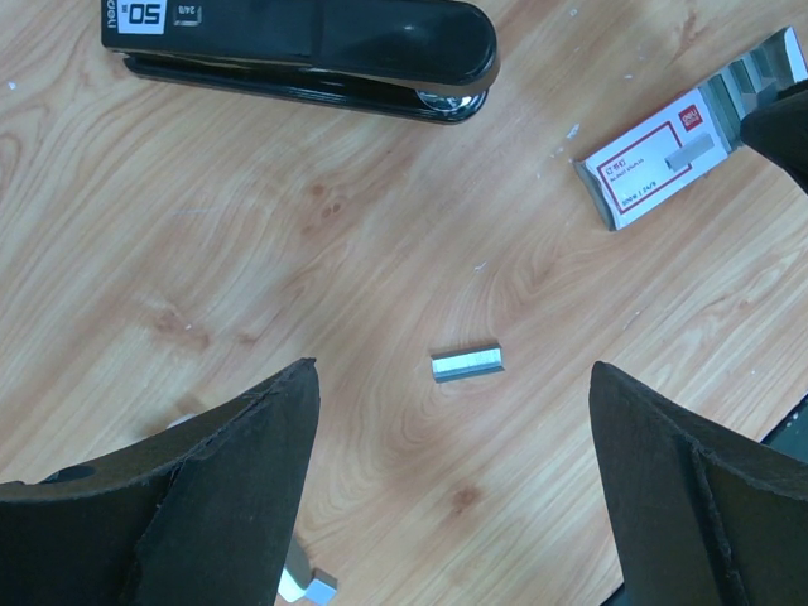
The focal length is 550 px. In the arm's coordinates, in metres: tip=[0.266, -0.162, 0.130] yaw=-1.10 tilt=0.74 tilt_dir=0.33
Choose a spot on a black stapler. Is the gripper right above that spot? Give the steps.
Black stapler: at (394, 57)
Spot straight below the gripper: (420, 302)
Gap right in the image ≈ -0.015 m
Gap up in the image ≈ 0.095 m
Image right, in the arm's axes = (cos(yaw), sin(yaw)) = (cos(-1.10), sin(-1.10)) = (0.454, -0.891)
Image up, in the arm's axes = (-sin(yaw), cos(yaw)) = (0.891, 0.454)
Move = gap right × image right + gap up × image up = -0.015 × (0.454, -0.891) + 0.095 × (0.891, 0.454) = (0.078, 0.056) m
New position = tip + move = (0.266, -0.162) + (0.078, 0.056) = (0.344, -0.106) m
Length of the move = √(0.078² + 0.056²) = 0.096 m
Lined up (within 0.02 m)? 0.096 ≥ 0.02, so no
